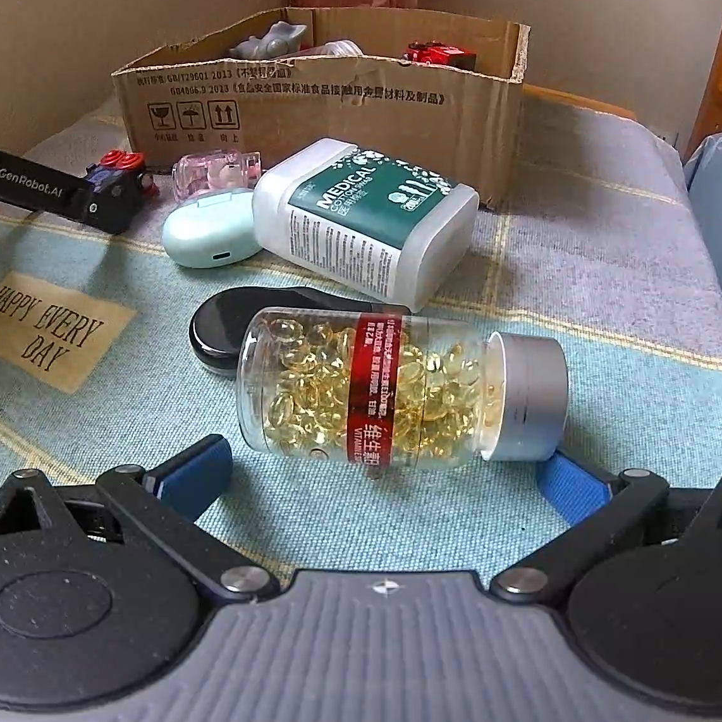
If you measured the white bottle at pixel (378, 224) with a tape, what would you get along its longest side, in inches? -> about 3.7 inches
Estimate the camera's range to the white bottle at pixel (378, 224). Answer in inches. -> about 6.9 inches
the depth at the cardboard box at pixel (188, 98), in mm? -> about 239 millimeters
